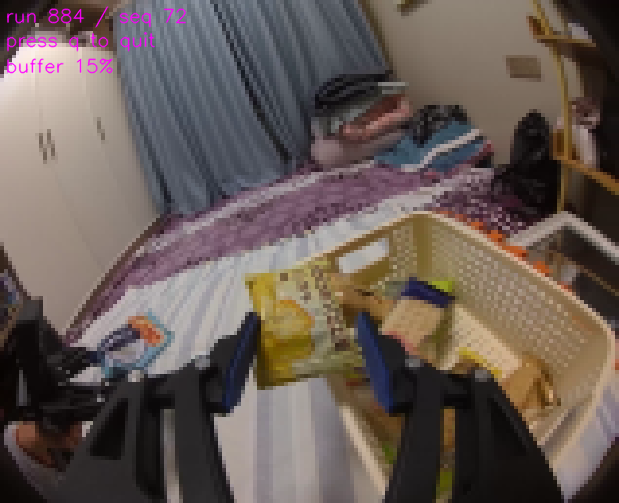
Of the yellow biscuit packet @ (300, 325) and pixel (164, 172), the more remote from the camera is pixel (164, 172).
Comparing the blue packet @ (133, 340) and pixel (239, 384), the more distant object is the blue packet @ (133, 340).
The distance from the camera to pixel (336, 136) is 123 cm.
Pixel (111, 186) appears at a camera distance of 100 cm.
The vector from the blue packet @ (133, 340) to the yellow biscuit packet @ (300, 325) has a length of 22 cm.
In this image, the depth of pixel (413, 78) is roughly 112 cm.
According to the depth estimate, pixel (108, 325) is 54 cm from the camera.
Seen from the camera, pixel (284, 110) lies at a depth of 135 cm.
